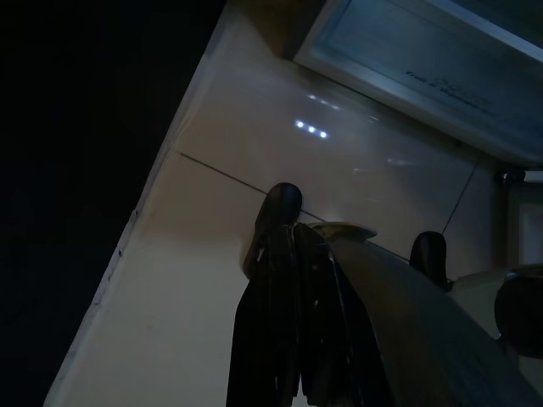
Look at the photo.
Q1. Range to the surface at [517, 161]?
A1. 0.578 meters

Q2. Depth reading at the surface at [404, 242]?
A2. 0.639 meters

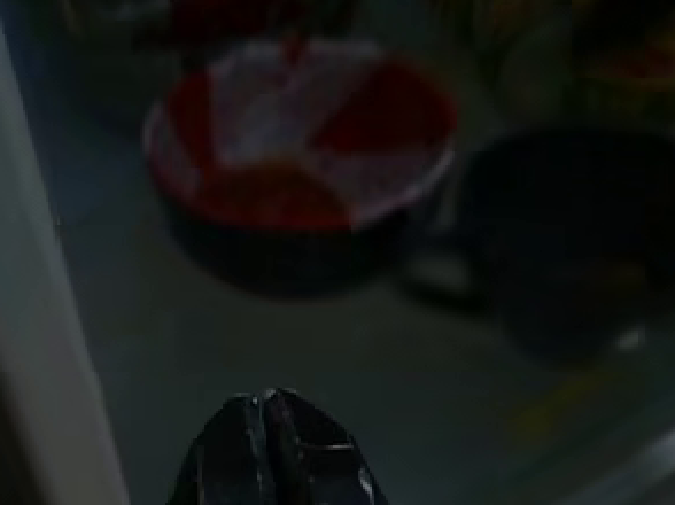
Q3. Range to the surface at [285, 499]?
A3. 0.084 meters

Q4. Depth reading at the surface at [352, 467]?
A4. 0.085 meters

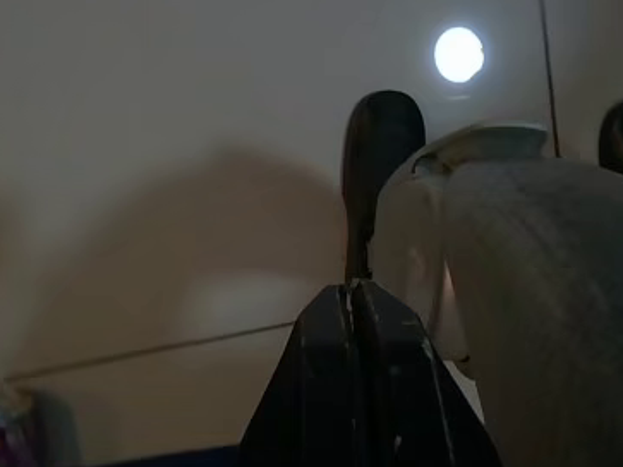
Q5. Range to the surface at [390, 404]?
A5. 0.076 meters

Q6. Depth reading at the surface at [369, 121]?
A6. 0.584 meters

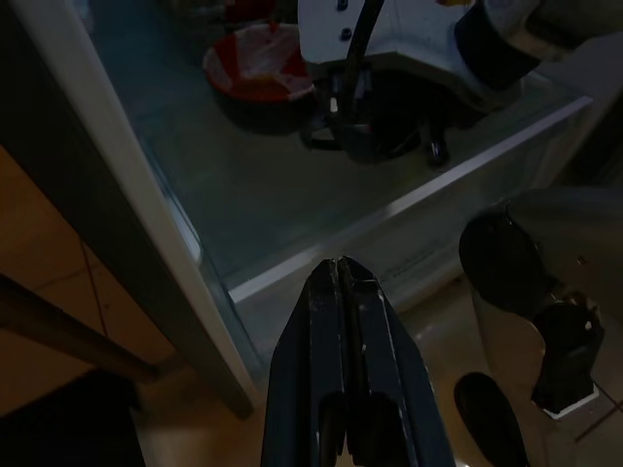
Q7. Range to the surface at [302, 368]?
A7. 0.071 meters

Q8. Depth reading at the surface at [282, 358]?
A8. 0.071 meters

